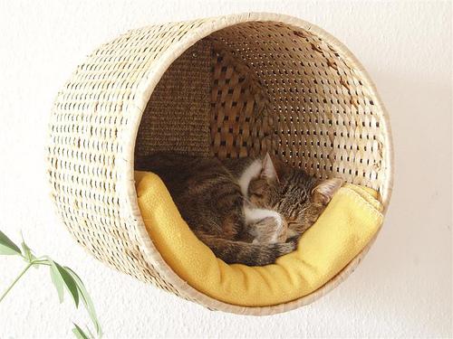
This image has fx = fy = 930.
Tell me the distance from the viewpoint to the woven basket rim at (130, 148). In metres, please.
It's about 1.080m away.
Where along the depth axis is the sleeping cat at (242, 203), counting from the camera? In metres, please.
Roughly 1.344m from the viewpoint.
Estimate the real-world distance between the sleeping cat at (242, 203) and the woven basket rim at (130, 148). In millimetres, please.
Around 305mm, point to point.
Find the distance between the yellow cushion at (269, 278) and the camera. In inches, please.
Close to 47.0in.
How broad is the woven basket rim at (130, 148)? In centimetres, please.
Just about 34.8cm.
